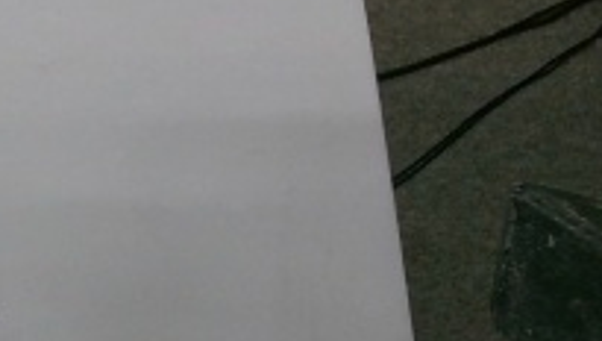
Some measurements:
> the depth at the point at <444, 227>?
Around 97.4 cm
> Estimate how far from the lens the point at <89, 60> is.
Around 16.0 cm
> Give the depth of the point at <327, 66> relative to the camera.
Around 15.8 cm
